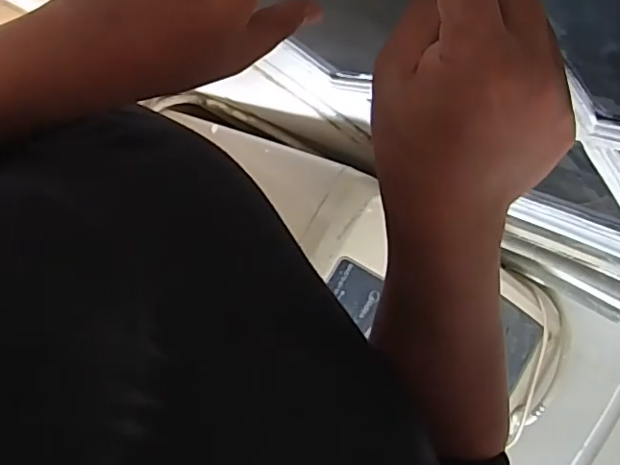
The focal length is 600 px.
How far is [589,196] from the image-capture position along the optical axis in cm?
66.8

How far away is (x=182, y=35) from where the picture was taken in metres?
0.248

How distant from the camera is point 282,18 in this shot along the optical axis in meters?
0.286

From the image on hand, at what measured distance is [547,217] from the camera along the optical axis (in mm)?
696
